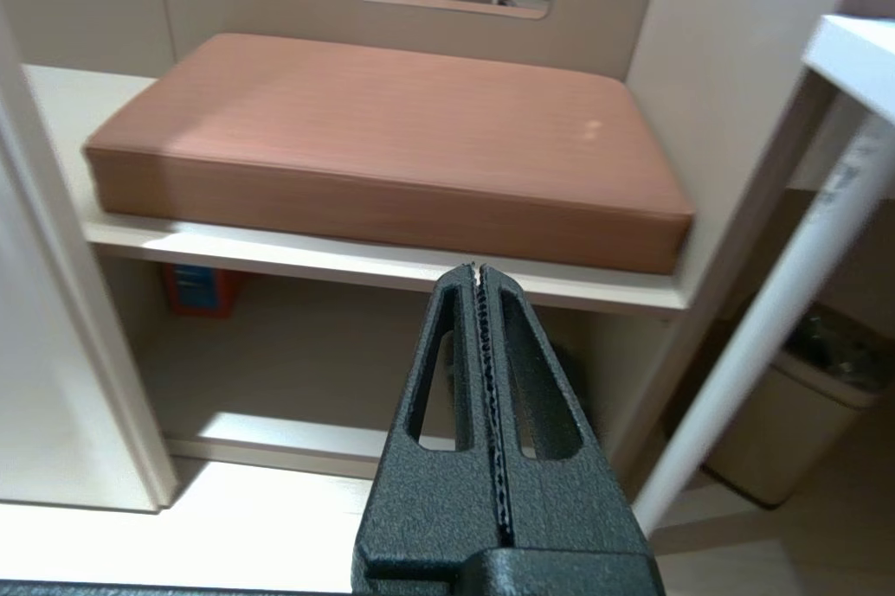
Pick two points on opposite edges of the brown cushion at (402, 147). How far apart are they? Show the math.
Physical span ≈ 66.8 cm
Edges: (114, 115), (674, 179)
Span in the image = sqrt((674 - 114)^2 + (179 - 115)^2) = 564 px
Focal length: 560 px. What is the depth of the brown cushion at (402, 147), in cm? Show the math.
Depth = focal length * physical span / span in the image = 560 * 66.8 / 564 = 66.3 cm
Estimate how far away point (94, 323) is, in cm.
60.0
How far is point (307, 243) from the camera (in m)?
0.65
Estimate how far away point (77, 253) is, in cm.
55.9
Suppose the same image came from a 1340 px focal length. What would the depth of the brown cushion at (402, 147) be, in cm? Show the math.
Depth = focal length * physical span / span in the image = 1340 * 66.8 / 564 = 158.7 cm
